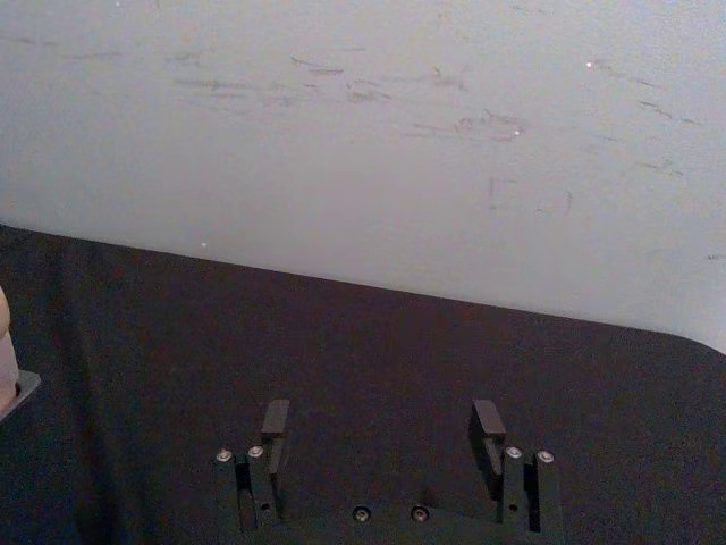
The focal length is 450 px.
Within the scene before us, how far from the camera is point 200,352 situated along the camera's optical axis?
12.46 inches

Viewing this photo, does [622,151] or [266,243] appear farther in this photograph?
[266,243]

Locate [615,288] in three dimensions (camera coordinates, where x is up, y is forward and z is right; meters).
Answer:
(-0.014, 0.386, 0.221)

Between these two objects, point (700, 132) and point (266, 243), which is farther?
point (266, 243)

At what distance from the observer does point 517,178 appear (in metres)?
0.351

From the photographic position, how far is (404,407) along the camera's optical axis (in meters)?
0.294

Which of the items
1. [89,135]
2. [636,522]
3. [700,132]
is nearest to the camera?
[636,522]

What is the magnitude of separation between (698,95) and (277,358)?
1.132 feet

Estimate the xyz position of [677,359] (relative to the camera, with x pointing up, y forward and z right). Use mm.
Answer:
(-71, 363, 260)

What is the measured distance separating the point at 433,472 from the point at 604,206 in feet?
0.803

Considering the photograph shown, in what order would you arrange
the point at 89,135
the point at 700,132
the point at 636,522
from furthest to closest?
the point at 89,135
the point at 700,132
the point at 636,522

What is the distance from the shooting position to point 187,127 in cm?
37.1

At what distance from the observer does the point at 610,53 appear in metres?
0.300

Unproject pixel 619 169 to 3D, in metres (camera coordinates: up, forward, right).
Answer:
(0.078, 0.336, 0.197)

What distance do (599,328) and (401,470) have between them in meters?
0.236

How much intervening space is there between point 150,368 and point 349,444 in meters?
0.144

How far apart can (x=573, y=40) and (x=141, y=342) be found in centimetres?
36.5

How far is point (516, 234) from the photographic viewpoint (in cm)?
37.4

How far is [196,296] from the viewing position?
369 millimetres

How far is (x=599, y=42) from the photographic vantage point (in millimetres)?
298

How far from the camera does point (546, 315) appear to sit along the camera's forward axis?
1.302ft

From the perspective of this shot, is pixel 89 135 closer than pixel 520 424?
No

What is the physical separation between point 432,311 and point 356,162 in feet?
0.462
